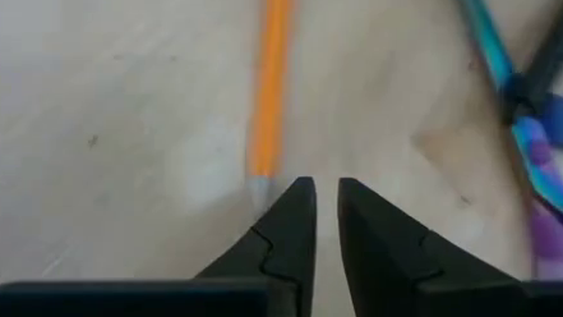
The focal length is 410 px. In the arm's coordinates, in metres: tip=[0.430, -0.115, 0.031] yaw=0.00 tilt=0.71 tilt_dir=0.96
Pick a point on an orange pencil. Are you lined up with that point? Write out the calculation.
Orange pencil: pixel (273, 41)
Spot straight below the gripper: (300, 196)
Gap right in the picture ≈ -0.009 m
Gap up in the picture ≈ 0.047 m
Picture right, in the arm's axes = (cos(yaw), sin(yaw)) = (cos(0.00), sin(0.00)) = (1.000, 0.000)
Picture up, in the arm's axes = (-sin(yaw), cos(yaw)) = (0.000, 1.000)
Move = gap right × picture right + gap up × picture up = -0.009 × (1.000, 0.000) + 0.047 × (0.000, 1.000) = (-0.009, 0.047) m
New position = tip + move = (0.430, -0.115) + (-0.009, 0.047) = (0.421, -0.068) m
Distance to move = √((-0.009)² + 0.047²) = 0.048 m
Lined up (within 0.02 m)? 0.048 ≥ 0.02, so no
